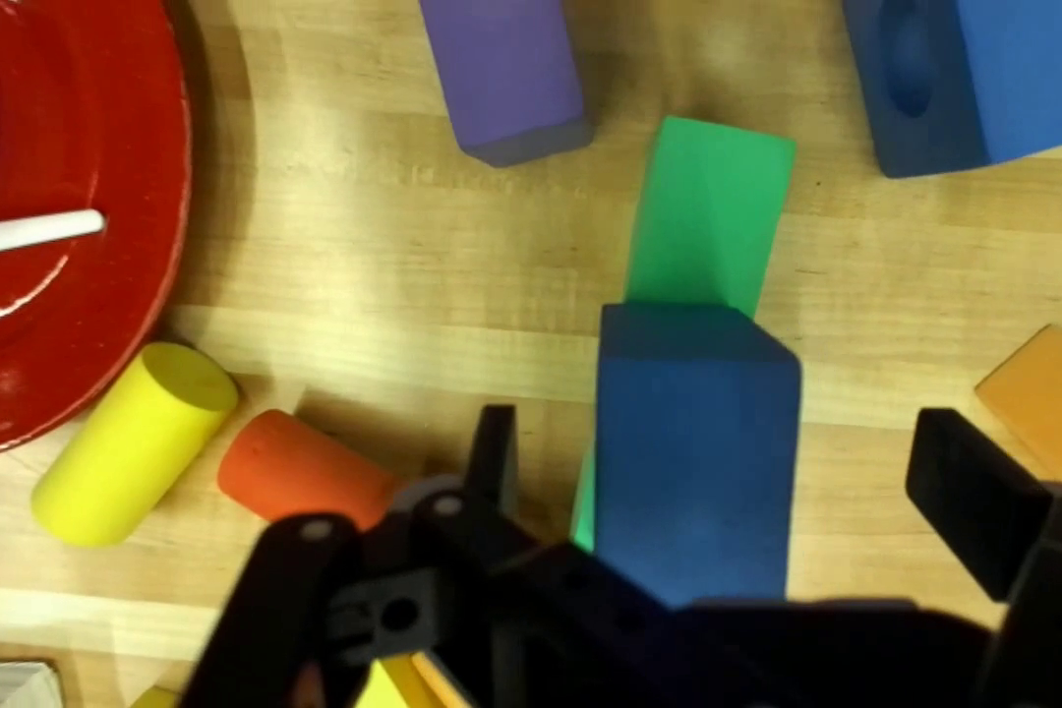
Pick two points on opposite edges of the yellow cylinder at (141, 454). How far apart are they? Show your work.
Real size ≈ 3.7 cm
Opposite edges: (91, 415), (174, 481)
Apparent size = sqrt((174 - 91)^2 + (481 - 415)^2) = 106 px
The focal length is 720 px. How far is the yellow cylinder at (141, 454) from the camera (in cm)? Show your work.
Depth = focal length * real size / apparent size = 720 * 3.7 / 106 = 25.1 cm
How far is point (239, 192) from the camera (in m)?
0.277
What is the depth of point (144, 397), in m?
0.256
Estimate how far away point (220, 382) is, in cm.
28.0
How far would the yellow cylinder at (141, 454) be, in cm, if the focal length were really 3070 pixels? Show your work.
Depth = focal length * real size / apparent size = 3070 * 3.7 / 106 = 107.2 cm
